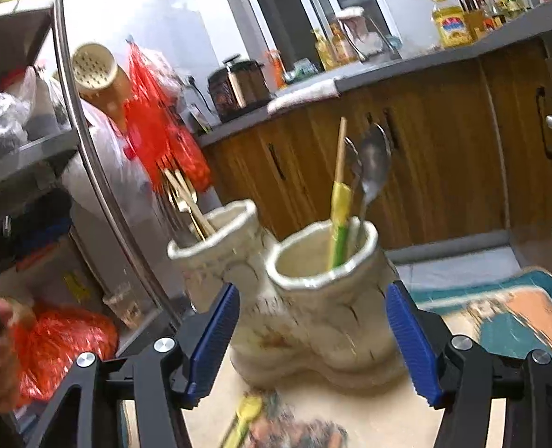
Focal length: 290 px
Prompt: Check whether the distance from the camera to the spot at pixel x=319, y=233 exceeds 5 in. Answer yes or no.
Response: yes

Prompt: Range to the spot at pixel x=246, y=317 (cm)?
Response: 20.6 cm

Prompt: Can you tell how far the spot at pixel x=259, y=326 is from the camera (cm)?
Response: 20.8 cm

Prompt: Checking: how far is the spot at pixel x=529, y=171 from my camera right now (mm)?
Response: 511 mm

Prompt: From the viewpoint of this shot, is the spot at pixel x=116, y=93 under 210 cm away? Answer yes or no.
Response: yes

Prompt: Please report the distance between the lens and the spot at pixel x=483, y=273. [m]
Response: 0.851 m

